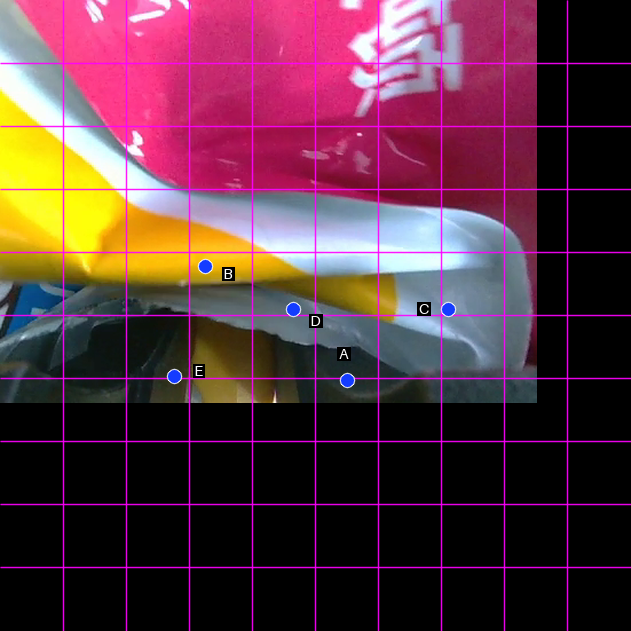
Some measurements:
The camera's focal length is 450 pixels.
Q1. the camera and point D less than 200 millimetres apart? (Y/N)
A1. Y

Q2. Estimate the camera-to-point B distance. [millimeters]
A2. 81 millimetres

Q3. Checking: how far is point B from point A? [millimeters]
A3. 31 millimetres

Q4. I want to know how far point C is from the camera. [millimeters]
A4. 90 millimetres

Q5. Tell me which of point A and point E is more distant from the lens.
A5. point E

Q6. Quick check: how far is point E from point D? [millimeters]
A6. 29 millimetres

